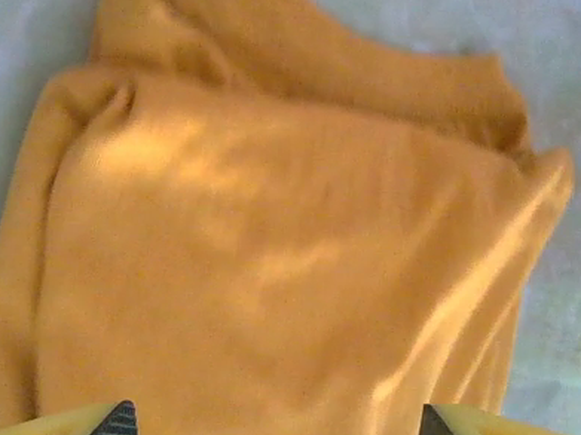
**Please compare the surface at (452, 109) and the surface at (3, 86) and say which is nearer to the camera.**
The surface at (3, 86).

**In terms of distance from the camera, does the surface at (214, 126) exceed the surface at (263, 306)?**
No.

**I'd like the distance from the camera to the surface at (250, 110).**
~0.154 m.

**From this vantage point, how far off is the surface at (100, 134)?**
~0.134 m.

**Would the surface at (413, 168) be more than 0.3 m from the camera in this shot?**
No.

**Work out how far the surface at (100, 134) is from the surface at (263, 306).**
~0.070 m.

